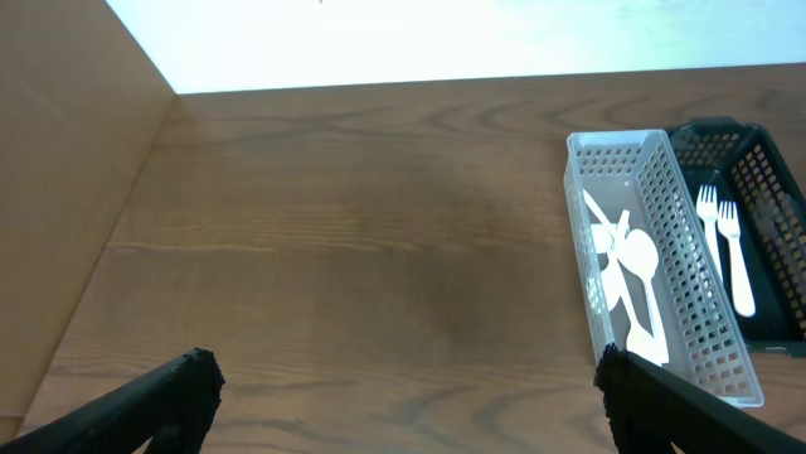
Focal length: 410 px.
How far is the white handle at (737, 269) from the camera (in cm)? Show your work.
Real size ≈ 10.1 cm
Opposite edges: (731, 238), (746, 315)
Size in the image = √((746 − 731)² + (315 − 238)²) = 78 px
Distance = focal length × real size / size in the image = 410 × 10.1 / 78 = 53.1 cm
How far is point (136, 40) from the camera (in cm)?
70.1
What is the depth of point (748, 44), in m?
0.66
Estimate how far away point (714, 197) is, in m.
0.56
